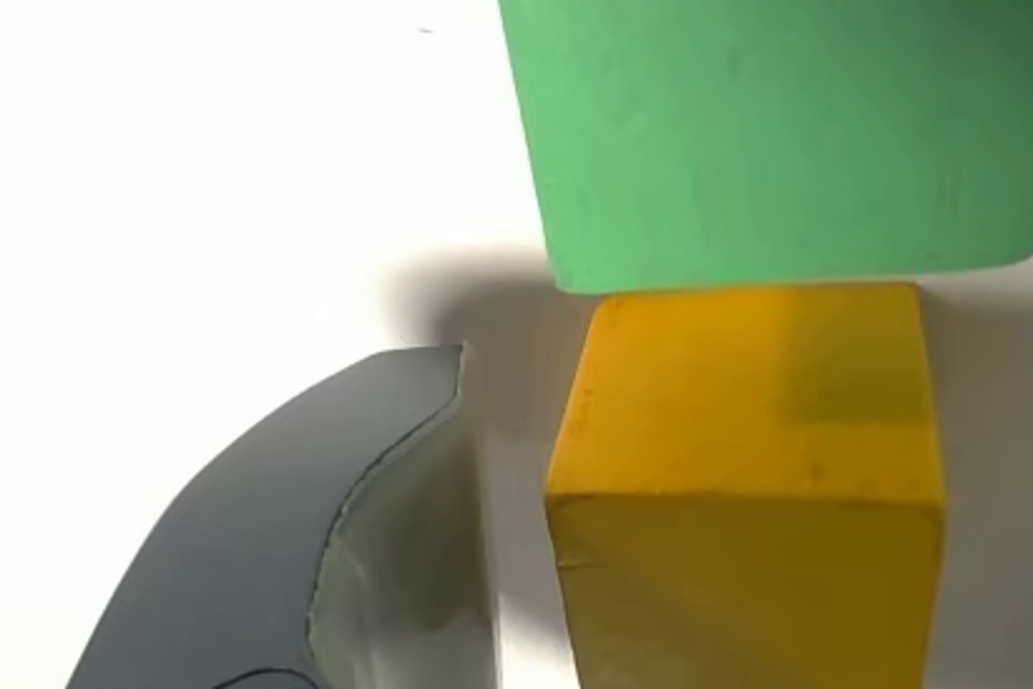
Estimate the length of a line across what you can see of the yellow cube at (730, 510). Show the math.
Actual size ≈ 3.8 cm
Endpoints: (549, 510), (943, 510)
Size in pixels = 943 - 549 = 394 px
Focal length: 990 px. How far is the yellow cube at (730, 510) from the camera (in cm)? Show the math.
Depth = focal length · actual size / size in pixels = 990 · 3.8 / 394 = 9.5 cm
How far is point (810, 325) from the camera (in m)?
0.12
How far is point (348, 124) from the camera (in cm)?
12.8
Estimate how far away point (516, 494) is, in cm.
16.5
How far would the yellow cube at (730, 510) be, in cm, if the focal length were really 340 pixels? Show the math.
Depth = focal length · actual size / size in pixels = 340 · 3.8 / 394 = 3.3 cm
